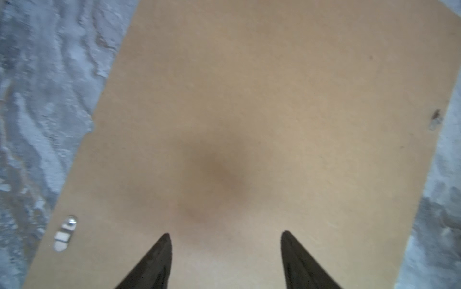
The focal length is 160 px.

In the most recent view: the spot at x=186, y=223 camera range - 128 mm.
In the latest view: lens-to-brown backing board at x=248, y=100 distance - 136 mm.
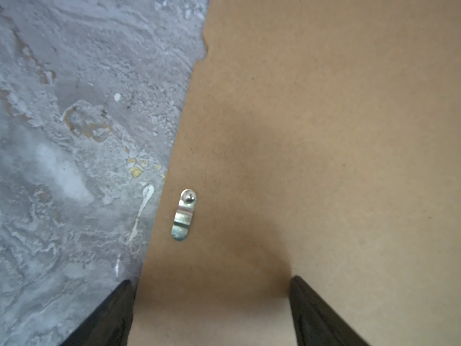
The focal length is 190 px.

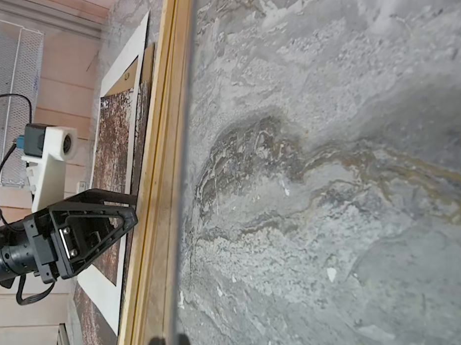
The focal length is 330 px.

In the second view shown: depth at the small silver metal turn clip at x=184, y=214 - 91 mm.
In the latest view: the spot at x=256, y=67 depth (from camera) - 231 mm.
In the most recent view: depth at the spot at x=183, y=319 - 273 mm.
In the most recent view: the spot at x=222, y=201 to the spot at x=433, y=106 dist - 141 mm.
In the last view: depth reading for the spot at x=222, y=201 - 246 mm.
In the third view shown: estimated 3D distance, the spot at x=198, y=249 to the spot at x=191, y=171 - 65 mm.
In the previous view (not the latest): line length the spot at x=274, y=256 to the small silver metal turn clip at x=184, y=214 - 48 mm.
